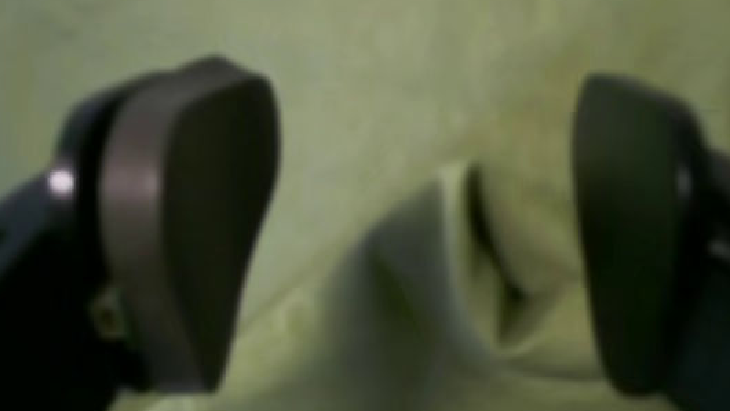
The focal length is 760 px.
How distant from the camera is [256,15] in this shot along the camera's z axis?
10.56 inches

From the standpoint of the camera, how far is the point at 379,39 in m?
0.240

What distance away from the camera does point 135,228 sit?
0.084m

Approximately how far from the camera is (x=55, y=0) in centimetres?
32.9

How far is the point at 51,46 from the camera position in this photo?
12.68 inches

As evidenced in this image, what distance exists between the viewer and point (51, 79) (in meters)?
0.316

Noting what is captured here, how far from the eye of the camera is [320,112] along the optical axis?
244 mm

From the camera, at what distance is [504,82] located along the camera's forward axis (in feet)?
0.710
